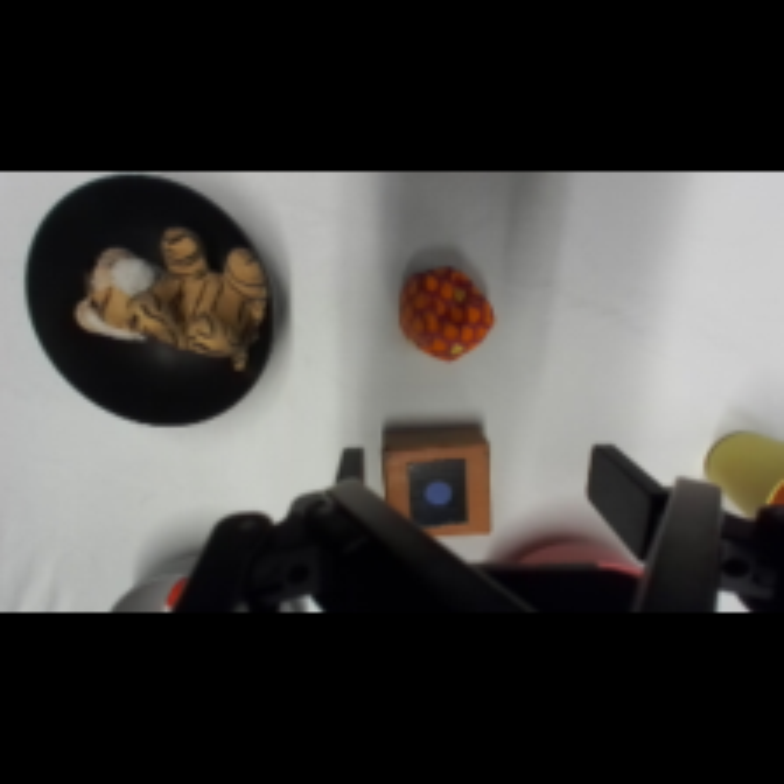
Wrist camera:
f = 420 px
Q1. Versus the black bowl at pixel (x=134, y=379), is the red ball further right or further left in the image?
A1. right

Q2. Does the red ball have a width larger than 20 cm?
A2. nope

